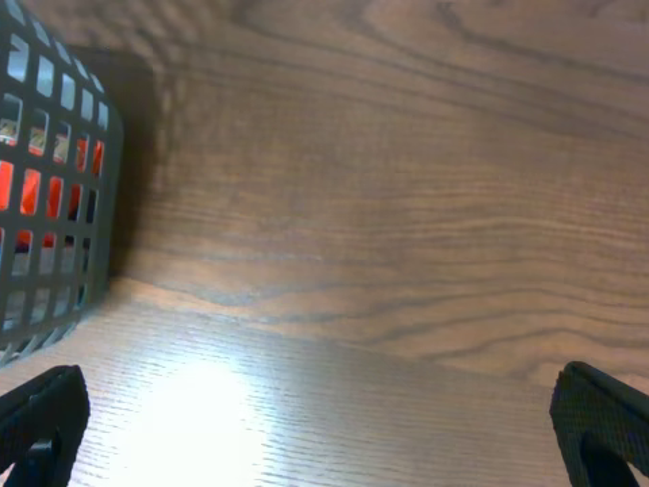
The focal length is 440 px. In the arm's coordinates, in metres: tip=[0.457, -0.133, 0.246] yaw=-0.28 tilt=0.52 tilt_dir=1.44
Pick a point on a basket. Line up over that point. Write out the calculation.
Basket: at (8, 123)
Where the gripper would land: (351, 312)
Offset right in the image ~ -0.180 m
Offset up in the image ~ 0.109 m
Image right, in the arm's axes = (cos(yaw), sin(yaw)) = (cos(-0.28), sin(-0.28)) = (0.961, -0.276)
Image up, in the arm's axes = (-sin(yaw), cos(yaw)) = (0.276, 0.961)
Move = offset right * image right + offset up * image up = -0.180 * (0.961, -0.276) + 0.109 * (0.276, 0.961) = (-0.143, 0.154) m
New position = tip + move = (0.457, -0.133) + (-0.143, 0.154) = (0.314, 0.021) m
Length of the move = sqrt((-0.143)**2 + 0.154**2) = 0.210 m
Lined up before moving (within 0.02 m)? 0.210 >= 0.02, so no
